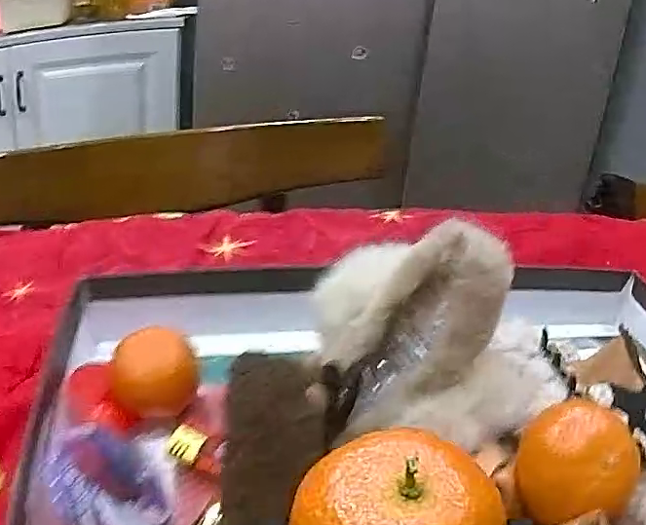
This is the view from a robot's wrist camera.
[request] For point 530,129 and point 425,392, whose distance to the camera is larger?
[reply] I'd go with point 530,129.
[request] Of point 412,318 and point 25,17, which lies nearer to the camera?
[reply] I'd say point 412,318.
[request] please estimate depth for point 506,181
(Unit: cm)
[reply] It's about 131.1 centimeters away.
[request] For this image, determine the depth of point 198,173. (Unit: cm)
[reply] Depth: 63.0 centimeters.
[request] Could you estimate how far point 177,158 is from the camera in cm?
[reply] Roughly 61.9 centimeters.
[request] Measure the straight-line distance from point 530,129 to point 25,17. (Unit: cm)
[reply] They're about 130.2 centimeters apart.
